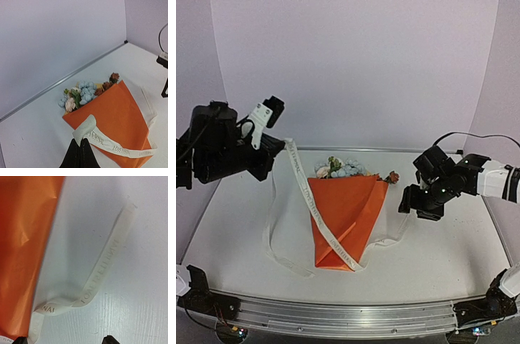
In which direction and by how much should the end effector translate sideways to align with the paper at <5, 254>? Compared with the fingertips, the paper at <5, 254> sits off to the side by 10.1 cm to the left.
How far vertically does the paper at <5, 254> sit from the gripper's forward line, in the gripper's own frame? The vertical component of the paper at <5, 254>'s offset from the gripper axis, in the wrist image, is 1.2 cm up.
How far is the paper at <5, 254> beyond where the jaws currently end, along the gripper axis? Projected onto the approach axis, the distance from the fingertips to the paper at <5, 254> comes to 15.4 cm.
